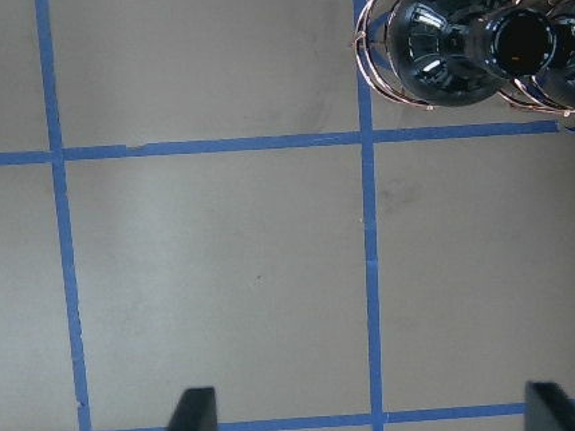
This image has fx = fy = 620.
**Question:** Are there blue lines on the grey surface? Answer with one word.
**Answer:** Yes

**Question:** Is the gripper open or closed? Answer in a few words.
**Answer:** It is open.

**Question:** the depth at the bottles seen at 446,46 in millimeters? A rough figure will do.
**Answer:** ~304 mm

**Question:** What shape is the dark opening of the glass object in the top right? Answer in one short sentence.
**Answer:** The opening is round.

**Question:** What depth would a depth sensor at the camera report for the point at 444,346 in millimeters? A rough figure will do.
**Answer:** ~516 mm

